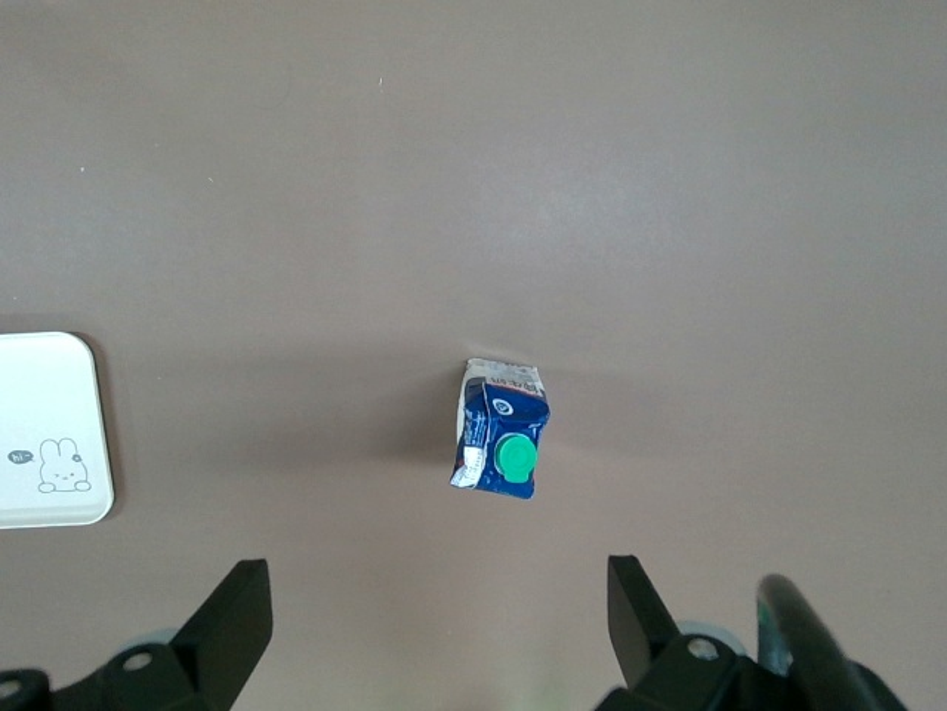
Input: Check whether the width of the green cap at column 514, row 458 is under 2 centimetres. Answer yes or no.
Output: no
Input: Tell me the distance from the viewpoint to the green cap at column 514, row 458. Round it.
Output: It's roughly 43 centimetres from the lens.
